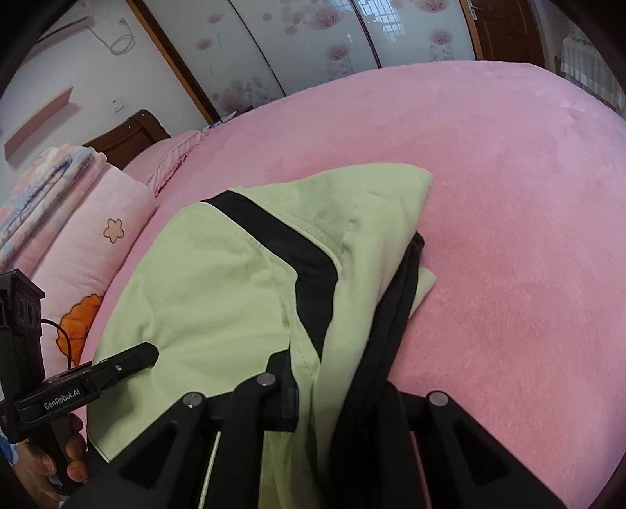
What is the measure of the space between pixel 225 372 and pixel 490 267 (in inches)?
7.43

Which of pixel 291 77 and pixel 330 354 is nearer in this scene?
pixel 330 354

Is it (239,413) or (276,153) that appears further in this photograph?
(276,153)

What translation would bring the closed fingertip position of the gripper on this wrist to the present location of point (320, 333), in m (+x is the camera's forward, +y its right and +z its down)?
(-0.029, 0.001, -0.010)

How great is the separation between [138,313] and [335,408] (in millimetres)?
181

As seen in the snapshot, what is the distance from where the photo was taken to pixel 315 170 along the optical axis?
301 millimetres

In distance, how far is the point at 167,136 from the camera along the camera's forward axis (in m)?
1.023

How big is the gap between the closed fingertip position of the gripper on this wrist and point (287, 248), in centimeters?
5.4

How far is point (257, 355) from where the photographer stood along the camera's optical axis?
0.130m

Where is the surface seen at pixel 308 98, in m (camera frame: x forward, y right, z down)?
(0.628, -0.020, -0.548)

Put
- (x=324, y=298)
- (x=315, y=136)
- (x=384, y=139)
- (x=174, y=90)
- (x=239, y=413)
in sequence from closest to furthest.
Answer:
(x=239, y=413), (x=324, y=298), (x=384, y=139), (x=315, y=136), (x=174, y=90)

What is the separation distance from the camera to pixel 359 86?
53.8cm

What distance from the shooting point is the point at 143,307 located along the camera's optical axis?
16.5cm

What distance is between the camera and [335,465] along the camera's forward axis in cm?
6.4

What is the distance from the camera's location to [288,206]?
0.524ft

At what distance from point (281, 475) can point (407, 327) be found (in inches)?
4.32

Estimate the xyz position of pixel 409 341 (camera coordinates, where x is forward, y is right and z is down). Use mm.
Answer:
(133, 58, 43)

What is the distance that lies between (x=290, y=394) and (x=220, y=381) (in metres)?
0.074

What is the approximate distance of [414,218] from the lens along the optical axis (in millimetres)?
111

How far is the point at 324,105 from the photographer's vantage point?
50.5 cm

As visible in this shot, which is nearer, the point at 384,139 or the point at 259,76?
the point at 384,139

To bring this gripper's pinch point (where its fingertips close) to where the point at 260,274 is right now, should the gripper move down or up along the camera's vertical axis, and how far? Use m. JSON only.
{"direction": "up", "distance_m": 0.034}

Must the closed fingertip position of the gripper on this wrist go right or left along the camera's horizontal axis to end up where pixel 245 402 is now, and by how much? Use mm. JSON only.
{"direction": "left", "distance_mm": 23}

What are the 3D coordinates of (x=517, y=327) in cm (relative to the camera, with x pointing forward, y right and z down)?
(10.7, 12.6, 3.6)

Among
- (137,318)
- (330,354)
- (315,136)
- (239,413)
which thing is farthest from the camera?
(315,136)

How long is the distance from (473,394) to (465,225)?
128 millimetres

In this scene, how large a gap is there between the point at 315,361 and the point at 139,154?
1292 millimetres
